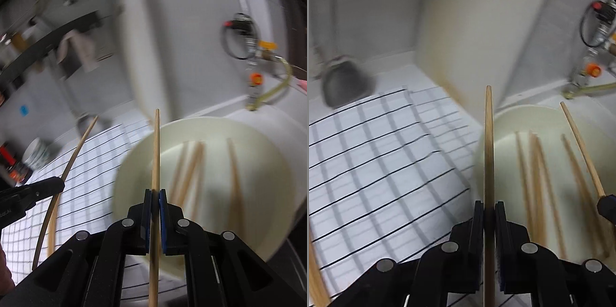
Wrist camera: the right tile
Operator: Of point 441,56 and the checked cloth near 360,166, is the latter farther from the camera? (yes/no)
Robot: No
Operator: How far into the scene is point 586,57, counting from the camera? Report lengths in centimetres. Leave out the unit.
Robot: 40.2
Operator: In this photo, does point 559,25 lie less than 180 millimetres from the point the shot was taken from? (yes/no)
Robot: No
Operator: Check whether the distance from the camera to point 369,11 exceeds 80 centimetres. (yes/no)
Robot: No
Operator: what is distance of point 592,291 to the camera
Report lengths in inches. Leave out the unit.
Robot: 1.9
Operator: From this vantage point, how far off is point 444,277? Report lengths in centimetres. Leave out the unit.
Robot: 6.4
